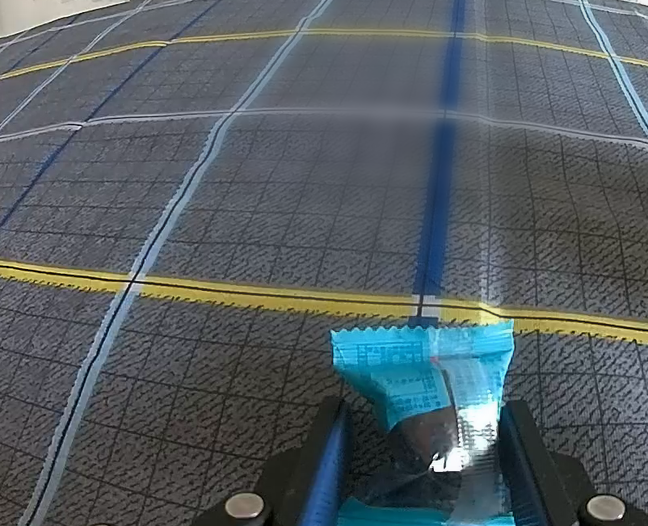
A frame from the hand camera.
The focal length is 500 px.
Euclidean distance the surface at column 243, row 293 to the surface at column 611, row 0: 16.2 inches.
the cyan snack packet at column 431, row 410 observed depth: 3.9 inches.
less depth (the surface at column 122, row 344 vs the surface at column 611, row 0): The surface at column 122, row 344.
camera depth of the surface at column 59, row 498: 4.8 inches.
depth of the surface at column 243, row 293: 6.4 inches.
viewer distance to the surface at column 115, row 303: 6.6 inches.
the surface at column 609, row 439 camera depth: 4.3 inches.
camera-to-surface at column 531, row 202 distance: 6.9 inches.
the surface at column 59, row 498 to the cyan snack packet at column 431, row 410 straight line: 4.4 inches.
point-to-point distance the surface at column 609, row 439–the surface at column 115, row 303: 6.5 inches.
